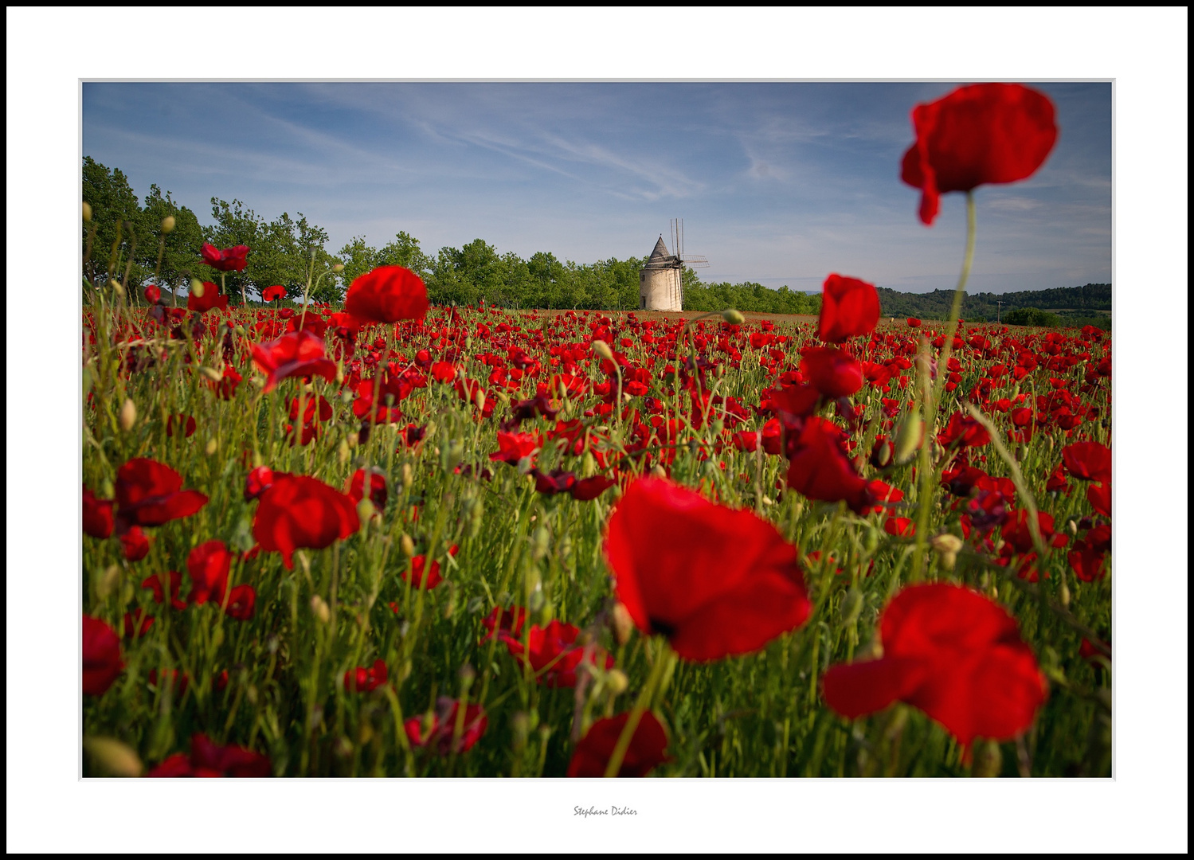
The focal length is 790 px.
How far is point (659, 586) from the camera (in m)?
0.286
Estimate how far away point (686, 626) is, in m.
0.294
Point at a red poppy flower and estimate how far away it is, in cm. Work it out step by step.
Location: (945, 664)
Edge pixels: (831, 666), (1043, 678)
Apparent size = sqrt((1043 - 831)**2 + (678 - 666)**2) = 212 px
True size ~ 7.8 cm
Distance from the camera = focal length * true size / apparent size = 790 * 7.8 / 212 = 29.1 cm
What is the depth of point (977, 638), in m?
0.290
